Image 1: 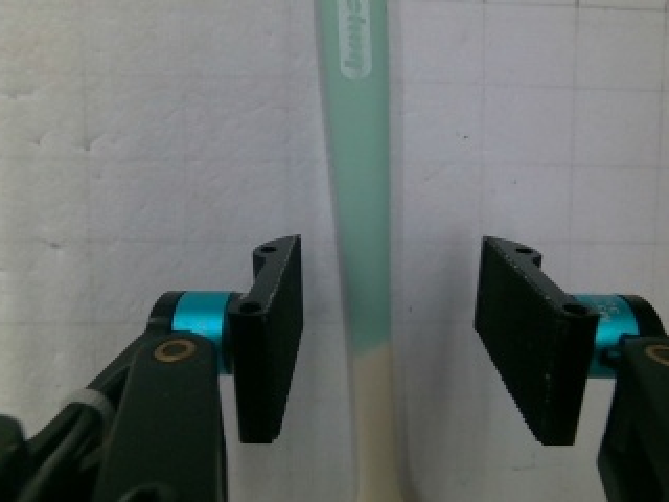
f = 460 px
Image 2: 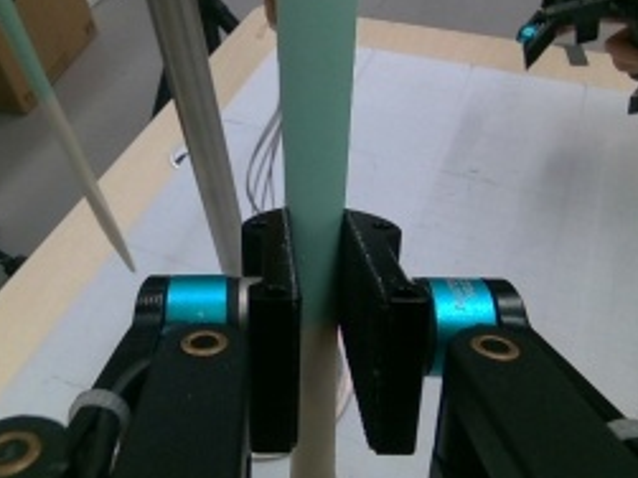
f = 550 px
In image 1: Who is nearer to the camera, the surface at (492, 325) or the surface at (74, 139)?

the surface at (492, 325)

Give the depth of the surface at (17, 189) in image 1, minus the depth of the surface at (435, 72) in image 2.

-22.8 inches

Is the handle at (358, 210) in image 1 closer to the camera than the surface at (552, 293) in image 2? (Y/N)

Y

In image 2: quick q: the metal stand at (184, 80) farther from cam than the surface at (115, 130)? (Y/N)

N

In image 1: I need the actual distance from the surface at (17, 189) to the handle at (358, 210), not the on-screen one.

~3.2 inches

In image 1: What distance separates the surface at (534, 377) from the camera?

~2.8 inches

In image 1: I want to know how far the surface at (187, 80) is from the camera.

~4.2 inches

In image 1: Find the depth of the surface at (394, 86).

~4.3 inches

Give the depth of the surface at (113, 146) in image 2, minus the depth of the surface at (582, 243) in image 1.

57.1 inches

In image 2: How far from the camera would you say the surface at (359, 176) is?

~22.7 inches

